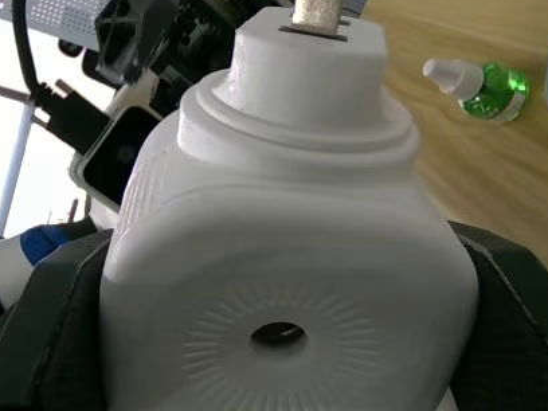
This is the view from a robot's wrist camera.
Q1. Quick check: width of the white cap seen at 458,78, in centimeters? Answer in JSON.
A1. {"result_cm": 2.6}

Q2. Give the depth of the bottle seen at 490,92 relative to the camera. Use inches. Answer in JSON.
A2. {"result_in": 15.3}

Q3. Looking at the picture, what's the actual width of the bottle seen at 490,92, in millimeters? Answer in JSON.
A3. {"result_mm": 36}

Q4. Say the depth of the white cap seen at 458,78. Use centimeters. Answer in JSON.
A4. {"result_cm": 38.9}

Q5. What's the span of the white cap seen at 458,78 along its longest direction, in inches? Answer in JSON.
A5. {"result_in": 1.5}

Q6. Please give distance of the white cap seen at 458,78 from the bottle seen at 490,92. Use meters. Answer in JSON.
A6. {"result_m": 0.027}

